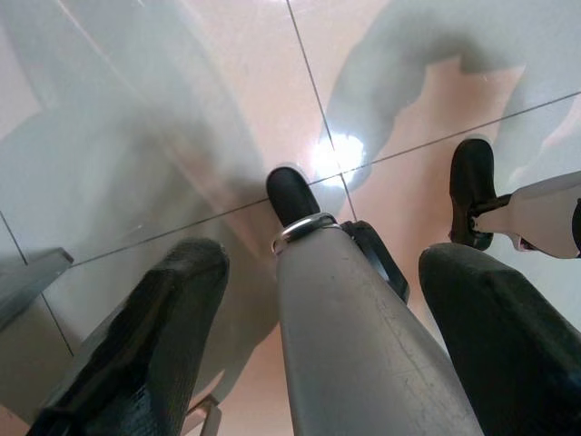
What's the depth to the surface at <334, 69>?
22.9 in.
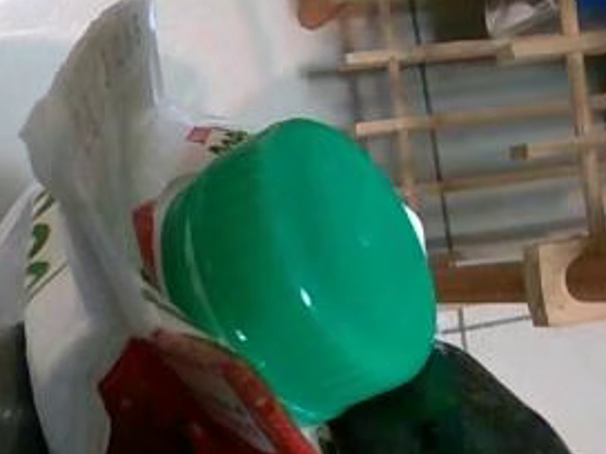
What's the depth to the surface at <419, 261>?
3.2 in.
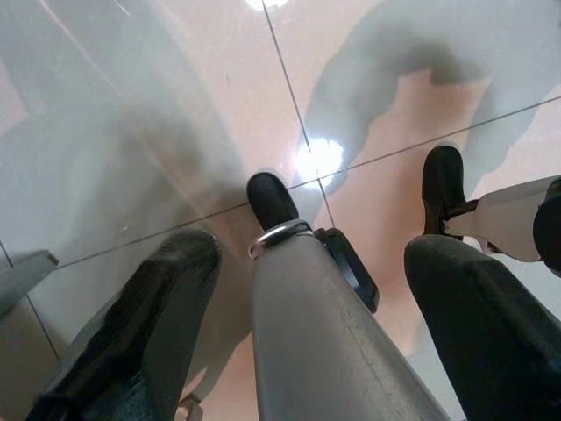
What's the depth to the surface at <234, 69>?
22.7 in.
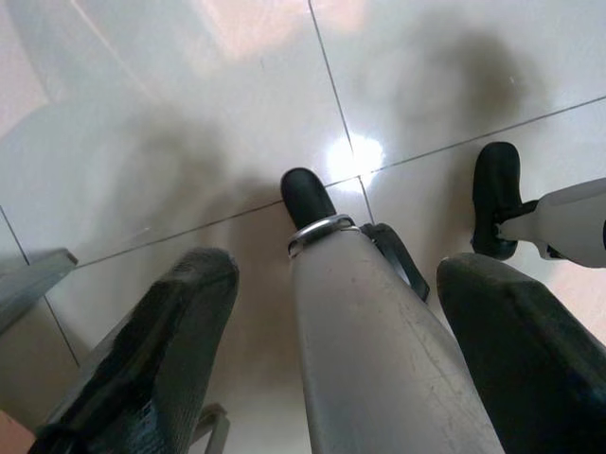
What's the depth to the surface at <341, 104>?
23.3 in.
